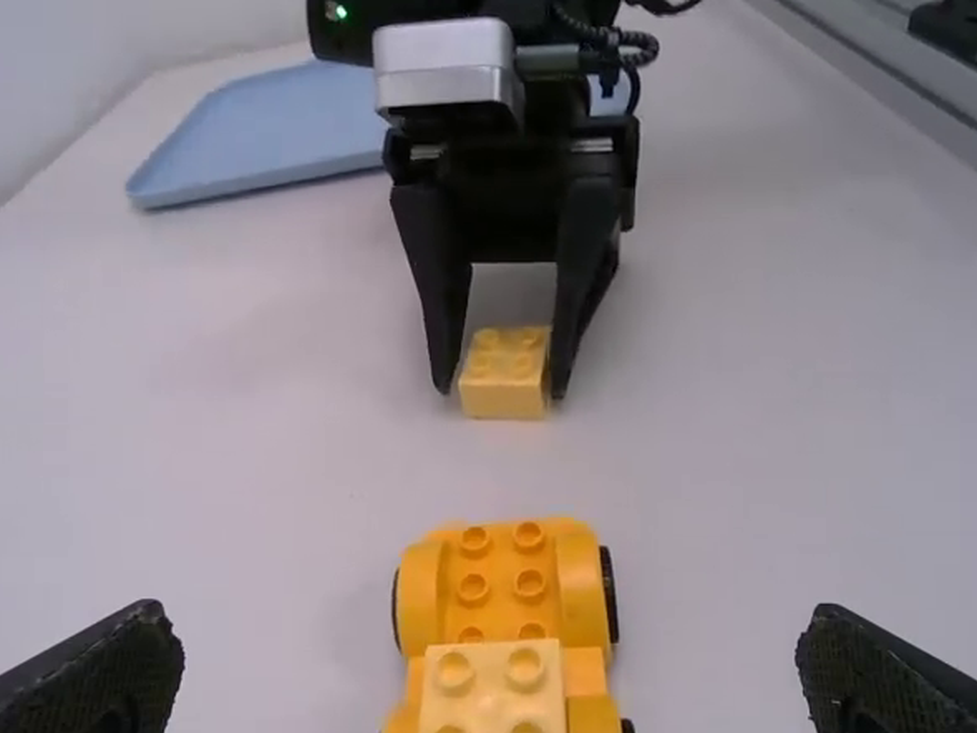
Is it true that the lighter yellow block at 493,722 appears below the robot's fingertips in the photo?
yes
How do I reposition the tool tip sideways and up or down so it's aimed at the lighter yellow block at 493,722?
2 mm to the right, then 49 mm down
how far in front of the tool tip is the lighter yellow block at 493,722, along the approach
roughly 23 mm
